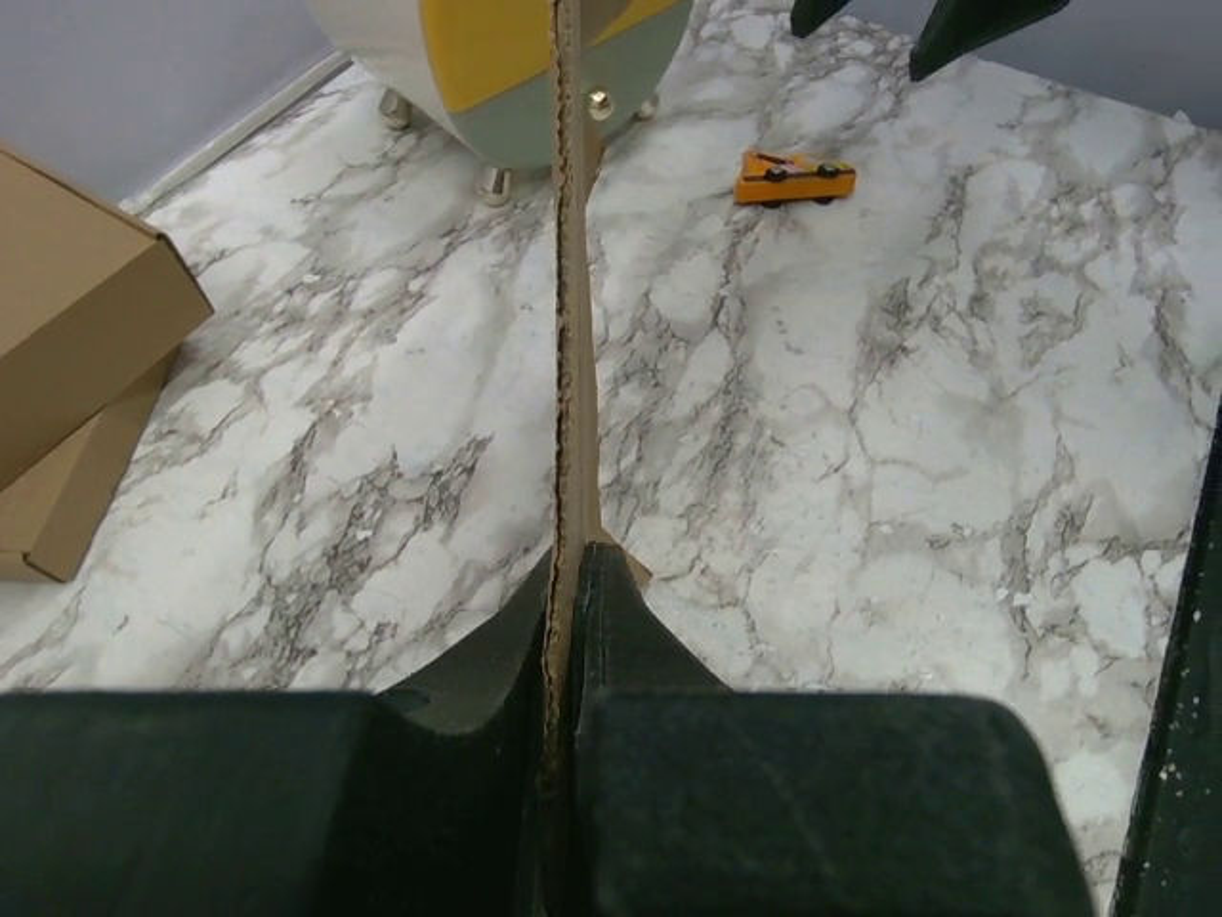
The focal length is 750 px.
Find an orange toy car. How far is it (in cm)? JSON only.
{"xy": [770, 180], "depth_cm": 53.8}
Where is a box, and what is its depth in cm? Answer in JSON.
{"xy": [100, 297], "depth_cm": 38.1}
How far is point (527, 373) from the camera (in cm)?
47.0
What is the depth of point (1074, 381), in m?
0.474
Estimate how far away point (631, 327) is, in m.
0.490
